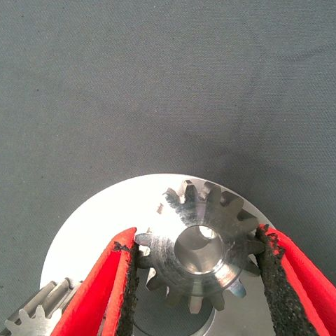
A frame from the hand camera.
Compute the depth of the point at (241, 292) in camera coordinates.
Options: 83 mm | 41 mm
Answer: 83 mm
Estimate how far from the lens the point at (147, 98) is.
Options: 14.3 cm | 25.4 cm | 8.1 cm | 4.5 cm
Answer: 14.3 cm
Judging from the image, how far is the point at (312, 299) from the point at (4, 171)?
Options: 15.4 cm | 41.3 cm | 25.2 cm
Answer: 15.4 cm
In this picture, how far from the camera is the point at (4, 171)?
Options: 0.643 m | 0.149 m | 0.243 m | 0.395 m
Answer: 0.149 m
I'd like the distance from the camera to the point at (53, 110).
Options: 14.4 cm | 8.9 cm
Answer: 14.4 cm
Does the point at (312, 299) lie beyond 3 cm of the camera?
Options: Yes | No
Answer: Yes
